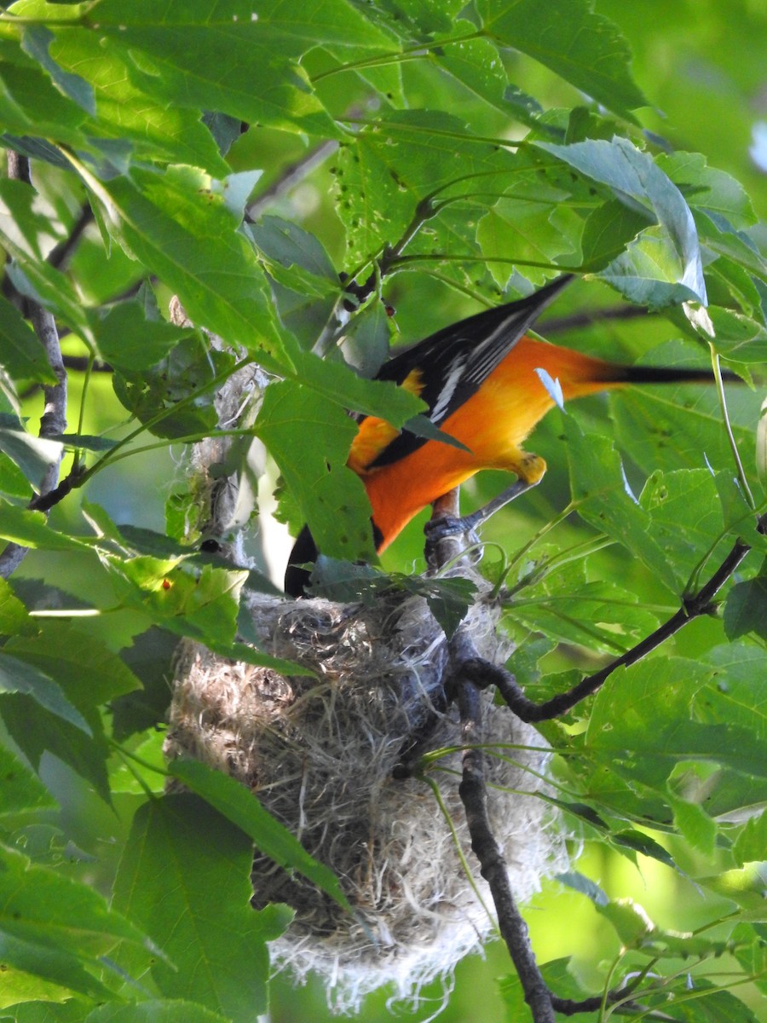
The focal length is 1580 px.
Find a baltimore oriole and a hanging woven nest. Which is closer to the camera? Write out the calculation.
Baltimore oriole: pixel (472, 413), depth ≈ 66.6 cm
Hanging woven nest: pixel (354, 760), depth ≈ 49.6 cm
Depths: 49.6 < 66.6
Answer: hanging woven nest
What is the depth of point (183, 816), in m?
0.429
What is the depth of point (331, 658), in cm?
52.2
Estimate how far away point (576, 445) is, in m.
0.422
